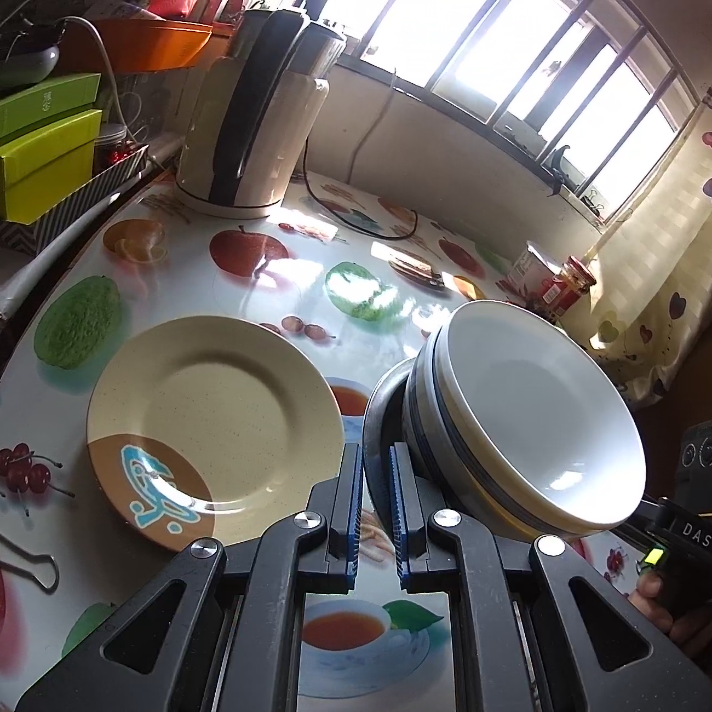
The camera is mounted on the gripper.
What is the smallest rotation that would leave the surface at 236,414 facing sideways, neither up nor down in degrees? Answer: 88
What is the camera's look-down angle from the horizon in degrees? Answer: 43
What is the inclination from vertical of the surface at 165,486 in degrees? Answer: 71
